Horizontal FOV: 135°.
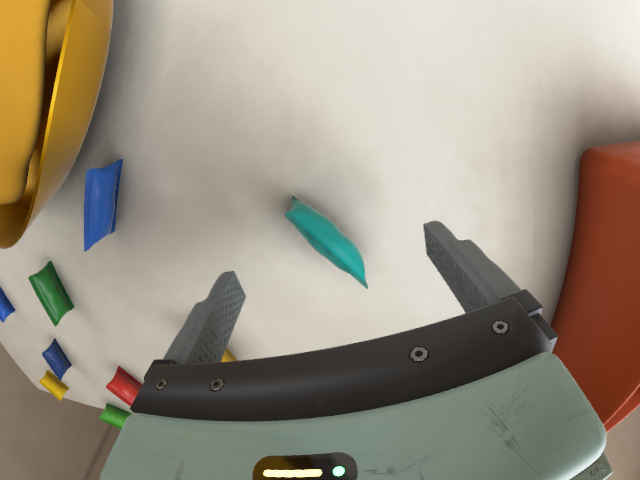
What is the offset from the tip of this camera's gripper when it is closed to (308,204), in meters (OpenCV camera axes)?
(-0.014, -0.039, 0.044)

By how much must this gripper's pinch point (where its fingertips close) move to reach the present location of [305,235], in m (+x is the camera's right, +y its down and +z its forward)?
(-0.014, -0.016, 0.016)

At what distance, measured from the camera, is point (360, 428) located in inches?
1.62

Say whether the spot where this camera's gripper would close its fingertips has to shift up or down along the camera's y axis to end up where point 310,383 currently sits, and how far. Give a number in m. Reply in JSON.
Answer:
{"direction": "down", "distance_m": 0.019}

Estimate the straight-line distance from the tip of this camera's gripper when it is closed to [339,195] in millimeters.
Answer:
61

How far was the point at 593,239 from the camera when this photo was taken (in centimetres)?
16.6

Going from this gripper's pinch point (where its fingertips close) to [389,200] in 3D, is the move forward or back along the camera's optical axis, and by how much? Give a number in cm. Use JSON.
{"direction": "forward", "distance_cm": 4.2}

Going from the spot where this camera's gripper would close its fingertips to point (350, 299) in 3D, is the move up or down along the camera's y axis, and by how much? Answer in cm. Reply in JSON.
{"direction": "down", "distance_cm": 3.9}

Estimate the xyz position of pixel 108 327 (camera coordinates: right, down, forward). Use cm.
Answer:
(-27.2, 11.2, 26.2)

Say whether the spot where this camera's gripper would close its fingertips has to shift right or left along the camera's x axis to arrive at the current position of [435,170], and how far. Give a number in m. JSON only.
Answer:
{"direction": "right", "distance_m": 0.080}

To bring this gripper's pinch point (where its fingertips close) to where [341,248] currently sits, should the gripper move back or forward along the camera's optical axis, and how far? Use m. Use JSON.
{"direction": "forward", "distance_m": 0.020}

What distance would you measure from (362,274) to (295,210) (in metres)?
0.061

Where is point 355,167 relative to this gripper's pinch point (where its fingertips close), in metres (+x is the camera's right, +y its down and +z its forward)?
(0.020, -0.064, 0.032)

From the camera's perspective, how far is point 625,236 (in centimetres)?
12.2

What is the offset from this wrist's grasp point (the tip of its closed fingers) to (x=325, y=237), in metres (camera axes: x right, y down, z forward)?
(-0.002, -0.015, 0.016)

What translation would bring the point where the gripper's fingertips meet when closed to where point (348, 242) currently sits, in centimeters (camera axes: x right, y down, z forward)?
(1.4, -1.1, 2.6)

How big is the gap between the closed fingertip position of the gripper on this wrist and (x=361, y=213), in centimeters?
6.2

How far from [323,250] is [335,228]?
0.022 metres

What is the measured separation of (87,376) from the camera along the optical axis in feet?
1.081
